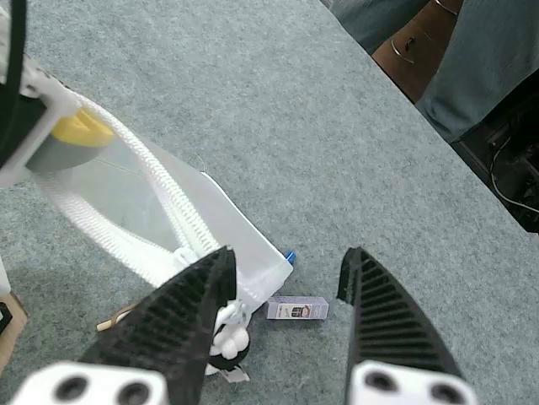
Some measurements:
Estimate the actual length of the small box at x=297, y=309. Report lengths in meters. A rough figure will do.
approx. 0.06 meters
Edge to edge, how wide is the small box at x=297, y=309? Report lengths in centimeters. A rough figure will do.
approx. 2 centimeters
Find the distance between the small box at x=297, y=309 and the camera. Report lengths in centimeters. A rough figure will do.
approx. 35 centimeters
